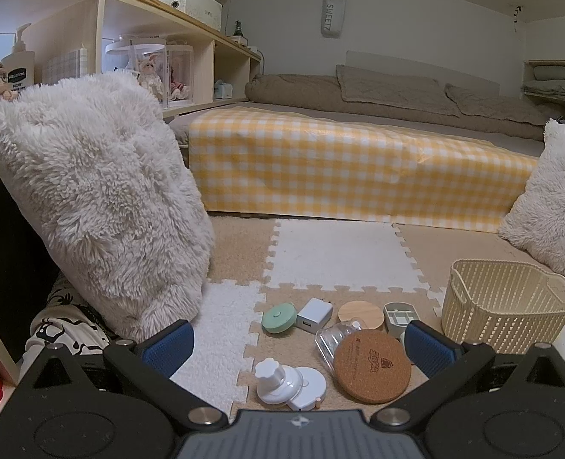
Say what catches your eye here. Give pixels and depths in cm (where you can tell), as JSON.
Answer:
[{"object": "clear plastic box", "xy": [336, 339]}, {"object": "green round case", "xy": [278, 319], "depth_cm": 42.1}, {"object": "white knobbed gadget", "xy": [288, 383], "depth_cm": 31.3}, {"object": "white charger", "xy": [315, 313], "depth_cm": 43.2}, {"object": "grey tray", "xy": [402, 317]}, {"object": "round cork coaster", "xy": [371, 373], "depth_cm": 33.1}]

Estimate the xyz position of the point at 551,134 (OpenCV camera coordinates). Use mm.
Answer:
(714, -271, 602)

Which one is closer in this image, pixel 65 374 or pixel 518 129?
pixel 65 374

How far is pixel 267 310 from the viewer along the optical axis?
0.471 metres

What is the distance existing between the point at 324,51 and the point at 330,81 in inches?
11.55

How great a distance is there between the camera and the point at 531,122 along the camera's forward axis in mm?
1570

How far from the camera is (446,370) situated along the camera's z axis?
7.3cm

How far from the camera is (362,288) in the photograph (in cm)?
52.5

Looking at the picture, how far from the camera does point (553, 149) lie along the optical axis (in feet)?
1.899

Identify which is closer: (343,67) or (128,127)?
(128,127)

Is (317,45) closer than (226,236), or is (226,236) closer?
(226,236)

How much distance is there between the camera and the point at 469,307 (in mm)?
329

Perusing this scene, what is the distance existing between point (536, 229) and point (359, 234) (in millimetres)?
458

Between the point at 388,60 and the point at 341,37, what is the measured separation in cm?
35.1

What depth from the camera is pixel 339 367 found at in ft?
1.106

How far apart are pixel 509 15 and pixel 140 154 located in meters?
2.641

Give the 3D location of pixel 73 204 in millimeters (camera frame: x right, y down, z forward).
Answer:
(-207, -28, 267)

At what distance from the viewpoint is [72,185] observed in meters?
0.264
